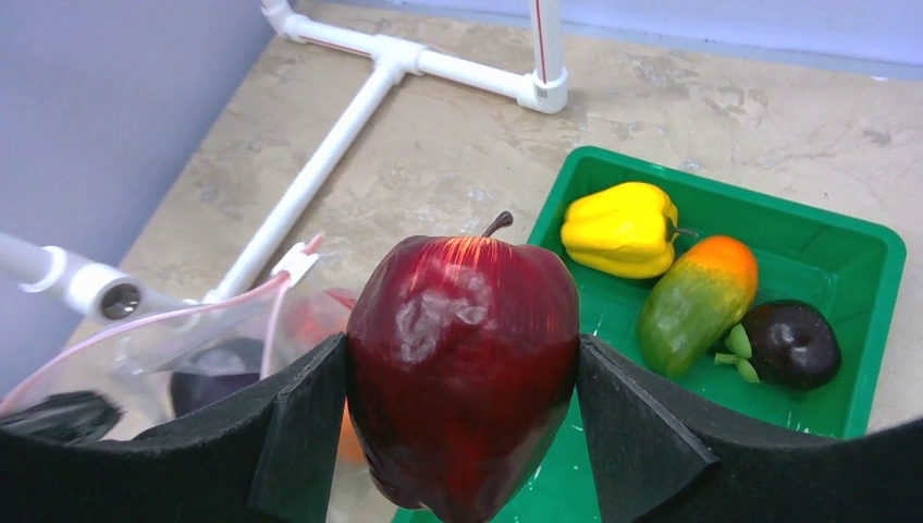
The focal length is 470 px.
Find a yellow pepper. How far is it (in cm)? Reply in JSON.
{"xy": [619, 231], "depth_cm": 36.1}
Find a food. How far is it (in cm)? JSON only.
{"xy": [463, 329], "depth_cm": 11.9}
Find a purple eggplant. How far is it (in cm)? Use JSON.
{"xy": [783, 345], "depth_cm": 31.5}
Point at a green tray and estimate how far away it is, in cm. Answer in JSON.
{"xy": [832, 256], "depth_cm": 36.7}
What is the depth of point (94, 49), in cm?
47.7
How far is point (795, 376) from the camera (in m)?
0.313
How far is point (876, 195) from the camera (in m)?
0.400
